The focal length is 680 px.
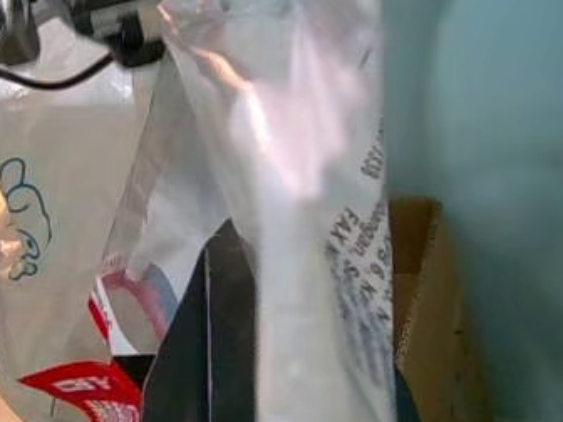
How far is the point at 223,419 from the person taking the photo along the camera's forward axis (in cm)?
7.3

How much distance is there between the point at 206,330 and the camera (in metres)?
0.080

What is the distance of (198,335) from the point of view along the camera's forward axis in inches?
3.15

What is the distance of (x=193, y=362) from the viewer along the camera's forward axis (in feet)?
0.255
